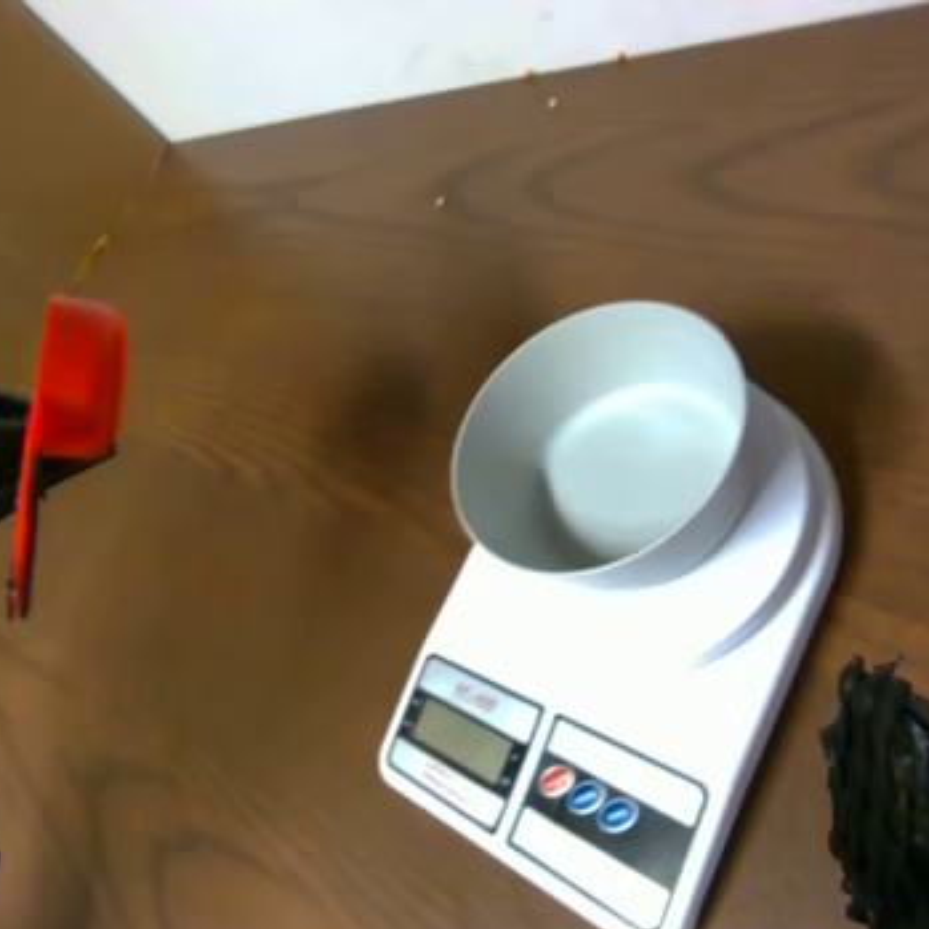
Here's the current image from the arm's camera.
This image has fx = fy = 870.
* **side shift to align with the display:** 3.0 cm to the right
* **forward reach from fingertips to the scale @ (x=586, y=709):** 20.2 cm
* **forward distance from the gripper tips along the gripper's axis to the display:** 23.0 cm
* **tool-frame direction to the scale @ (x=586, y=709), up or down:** down
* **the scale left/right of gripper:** right
